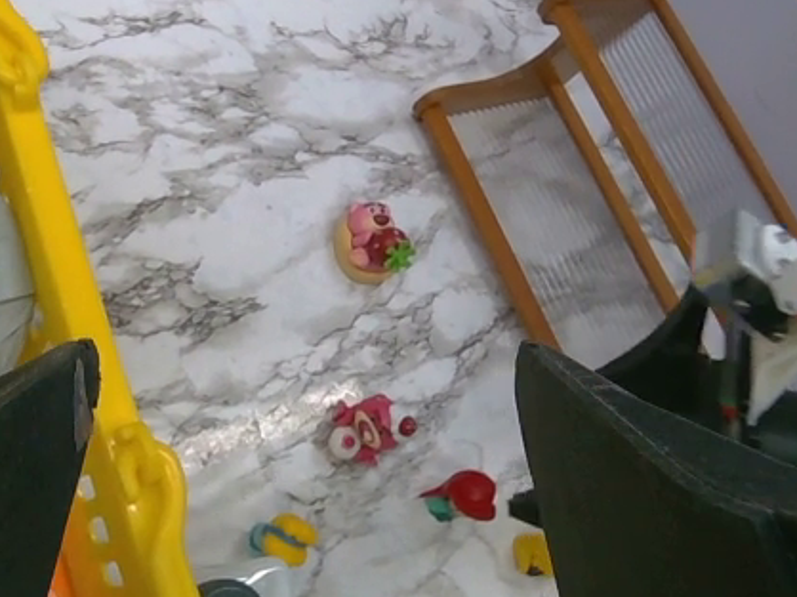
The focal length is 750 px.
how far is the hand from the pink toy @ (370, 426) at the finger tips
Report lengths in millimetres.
361 mm
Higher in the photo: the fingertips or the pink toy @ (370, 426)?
The fingertips
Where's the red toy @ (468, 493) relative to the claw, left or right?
Right
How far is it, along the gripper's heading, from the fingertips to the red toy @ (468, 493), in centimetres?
12.5 cm
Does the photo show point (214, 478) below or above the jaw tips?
Below
